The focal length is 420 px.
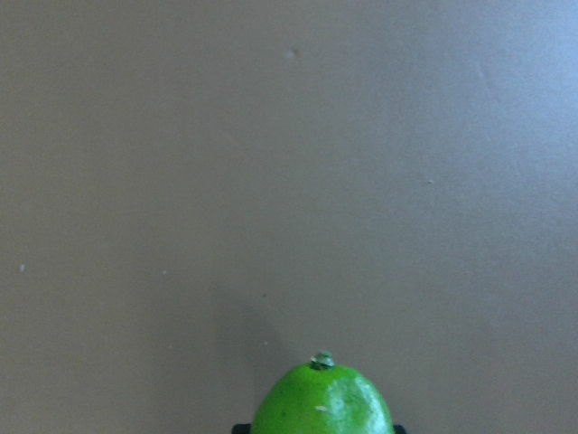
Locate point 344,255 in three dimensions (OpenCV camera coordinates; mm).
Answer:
(24, 16, 185)

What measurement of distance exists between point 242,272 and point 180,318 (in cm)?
3.0

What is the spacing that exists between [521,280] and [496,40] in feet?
0.41

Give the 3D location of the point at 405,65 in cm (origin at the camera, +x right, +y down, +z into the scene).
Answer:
(5.6, -7.5, 20.4)

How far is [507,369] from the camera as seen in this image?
199 mm

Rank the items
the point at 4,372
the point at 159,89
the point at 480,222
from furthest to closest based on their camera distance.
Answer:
the point at 480,222 > the point at 159,89 > the point at 4,372

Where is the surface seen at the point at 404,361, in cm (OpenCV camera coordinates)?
(5.1, 6.3, 18.6)

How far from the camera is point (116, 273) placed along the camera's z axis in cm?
16.1

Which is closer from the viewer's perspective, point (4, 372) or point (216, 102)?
point (4, 372)

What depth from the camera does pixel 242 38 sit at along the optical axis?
0.18 m

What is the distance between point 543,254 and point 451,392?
85 millimetres

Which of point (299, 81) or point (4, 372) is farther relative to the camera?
point (299, 81)

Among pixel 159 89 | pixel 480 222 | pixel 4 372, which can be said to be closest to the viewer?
pixel 4 372

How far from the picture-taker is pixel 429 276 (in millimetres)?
194

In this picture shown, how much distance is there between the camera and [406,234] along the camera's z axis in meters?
0.19

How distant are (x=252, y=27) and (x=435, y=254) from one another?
13.3 centimetres

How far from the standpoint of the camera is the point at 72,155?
0.16 m

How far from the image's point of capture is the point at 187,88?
17.6cm

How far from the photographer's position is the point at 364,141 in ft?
0.64

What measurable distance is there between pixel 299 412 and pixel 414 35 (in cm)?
18.0

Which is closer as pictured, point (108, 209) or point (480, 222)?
point (108, 209)

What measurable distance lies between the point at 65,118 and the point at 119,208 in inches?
1.59

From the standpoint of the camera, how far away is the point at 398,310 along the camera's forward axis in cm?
18.9
